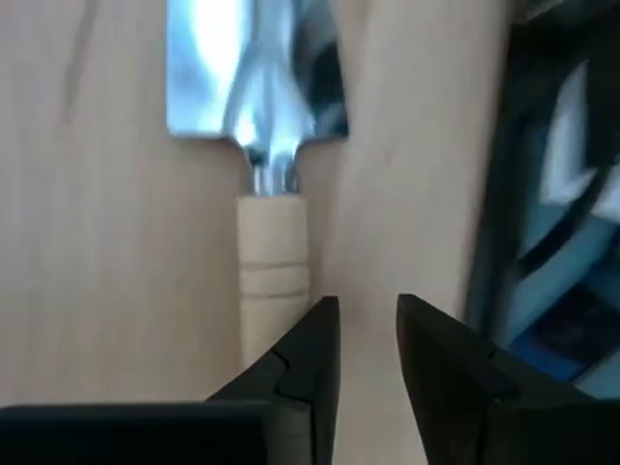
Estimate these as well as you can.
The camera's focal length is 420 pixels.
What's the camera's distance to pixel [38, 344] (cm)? 10.2
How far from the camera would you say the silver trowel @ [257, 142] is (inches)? 4.2
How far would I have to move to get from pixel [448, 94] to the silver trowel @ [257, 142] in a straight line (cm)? 6.1
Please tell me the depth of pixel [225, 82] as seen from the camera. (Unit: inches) 4.2
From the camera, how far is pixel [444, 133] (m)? 0.124
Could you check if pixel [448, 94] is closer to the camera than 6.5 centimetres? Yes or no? no
